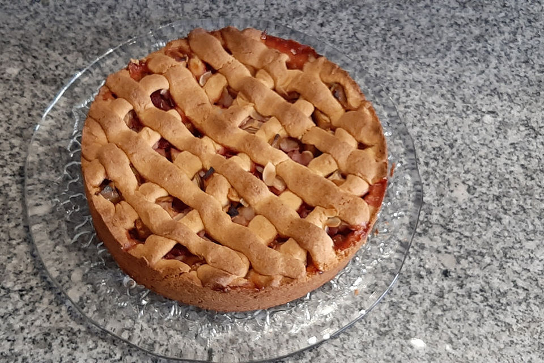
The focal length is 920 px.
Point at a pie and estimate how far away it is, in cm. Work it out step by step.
Position in the image: (233, 169)
Opposite edges: (81, 163), (385, 176)
Apparent span = √((385 − 81)² + (176 − 163)²) = 304 px
Real span ≈ 25.5 cm
Depth = focal length × real span / apparent span = 920 × 25.5 / 304 = 77.2 cm
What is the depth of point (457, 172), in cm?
89.9
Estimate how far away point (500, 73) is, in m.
0.973
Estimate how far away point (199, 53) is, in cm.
83.0
